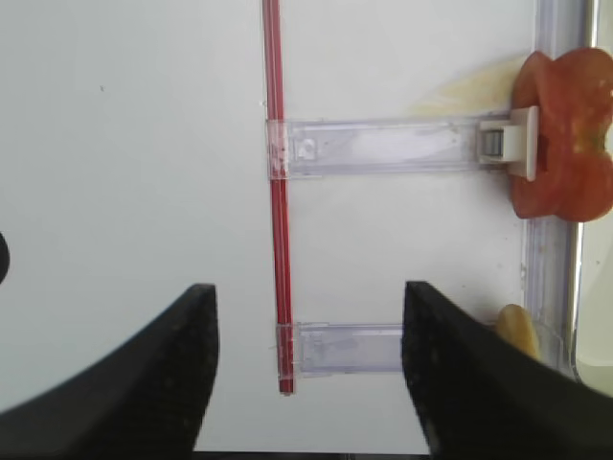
Should the jaws be shifted right to match up with the red strip? (yes/no)

no

How far past the fingertips, in the pointing direction, is the red strip, in millimetres? Number only.

179

